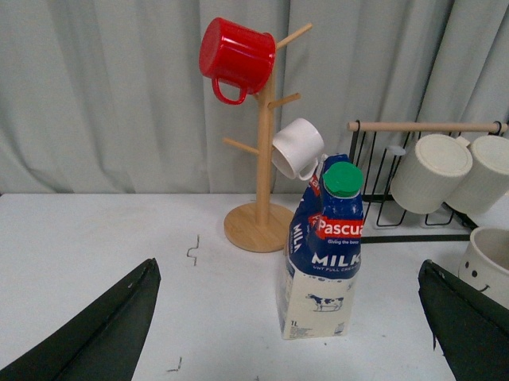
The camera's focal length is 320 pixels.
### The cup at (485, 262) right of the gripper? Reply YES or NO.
YES.

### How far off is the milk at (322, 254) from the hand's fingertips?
I'd put it at 18.2 cm.

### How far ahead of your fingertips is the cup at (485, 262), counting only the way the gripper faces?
18.4 cm in the pointing direction.

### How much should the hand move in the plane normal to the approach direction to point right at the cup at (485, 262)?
Shift 24.5 cm right and 16.7 cm down.

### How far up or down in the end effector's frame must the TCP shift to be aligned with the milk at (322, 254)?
Shift 11.2 cm down.

